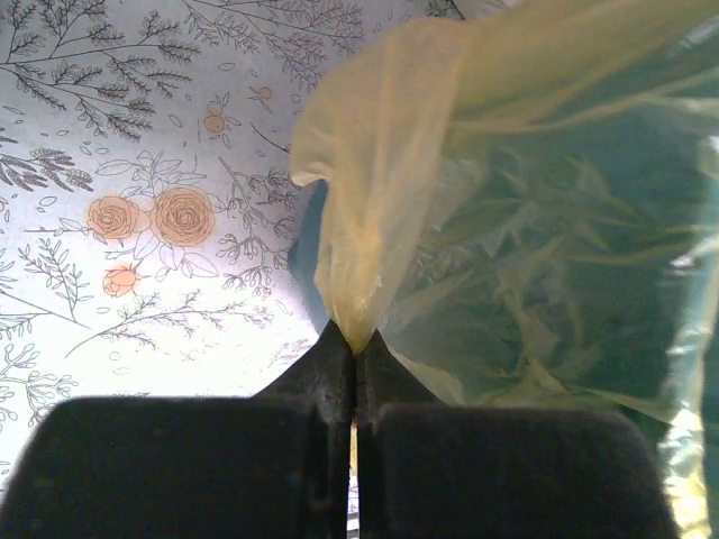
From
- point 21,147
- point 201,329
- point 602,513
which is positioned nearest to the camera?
point 602,513

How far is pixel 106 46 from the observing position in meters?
0.258

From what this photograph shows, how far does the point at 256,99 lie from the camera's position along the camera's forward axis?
302mm

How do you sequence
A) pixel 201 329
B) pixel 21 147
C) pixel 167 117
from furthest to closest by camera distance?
pixel 201 329 > pixel 167 117 > pixel 21 147

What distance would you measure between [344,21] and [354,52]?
0.022 m

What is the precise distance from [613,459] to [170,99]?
309mm

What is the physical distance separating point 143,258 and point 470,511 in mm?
291

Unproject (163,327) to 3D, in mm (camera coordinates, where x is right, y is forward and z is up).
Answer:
(-129, 290, -33)

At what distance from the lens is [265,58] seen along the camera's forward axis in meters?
0.302

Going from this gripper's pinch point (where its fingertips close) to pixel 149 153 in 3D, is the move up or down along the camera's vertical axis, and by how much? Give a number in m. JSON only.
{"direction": "up", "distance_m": 0.094}

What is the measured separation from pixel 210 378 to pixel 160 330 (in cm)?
4.9

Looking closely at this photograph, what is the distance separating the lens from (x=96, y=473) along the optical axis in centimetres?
3.1

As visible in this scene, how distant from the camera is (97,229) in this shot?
0.872ft

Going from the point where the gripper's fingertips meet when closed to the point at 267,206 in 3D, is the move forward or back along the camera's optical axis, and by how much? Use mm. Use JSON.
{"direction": "forward", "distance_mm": 164}

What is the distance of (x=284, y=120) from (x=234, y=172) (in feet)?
0.175

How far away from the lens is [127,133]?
268 mm

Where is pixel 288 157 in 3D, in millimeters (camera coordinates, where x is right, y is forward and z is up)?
(-50, 317, 87)

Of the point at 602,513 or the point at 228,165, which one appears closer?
the point at 602,513

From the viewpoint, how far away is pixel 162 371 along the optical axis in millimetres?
292

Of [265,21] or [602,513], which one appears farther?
[265,21]

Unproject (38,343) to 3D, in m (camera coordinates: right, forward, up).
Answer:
(-0.191, 0.258, -0.039)

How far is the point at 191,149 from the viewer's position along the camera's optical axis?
0.286 meters

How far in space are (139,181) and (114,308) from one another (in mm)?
82

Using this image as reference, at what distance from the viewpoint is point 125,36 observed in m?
0.262

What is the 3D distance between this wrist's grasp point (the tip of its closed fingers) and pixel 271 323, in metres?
0.185

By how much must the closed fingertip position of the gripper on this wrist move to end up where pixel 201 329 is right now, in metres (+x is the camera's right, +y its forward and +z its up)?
(-0.106, 0.152, -0.021)

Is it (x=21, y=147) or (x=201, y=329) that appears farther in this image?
(x=201, y=329)
